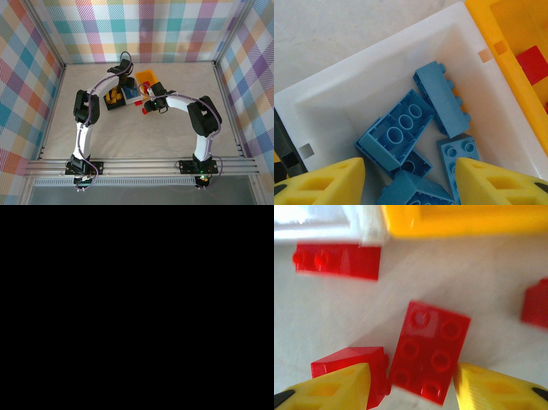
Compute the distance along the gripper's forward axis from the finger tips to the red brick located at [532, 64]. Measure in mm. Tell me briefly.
90 mm along the approach axis.

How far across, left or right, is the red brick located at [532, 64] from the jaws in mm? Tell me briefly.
Estimate: 118 mm right.

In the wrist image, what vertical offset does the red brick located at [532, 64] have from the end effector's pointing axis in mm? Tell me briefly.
Target offset 36 mm up.

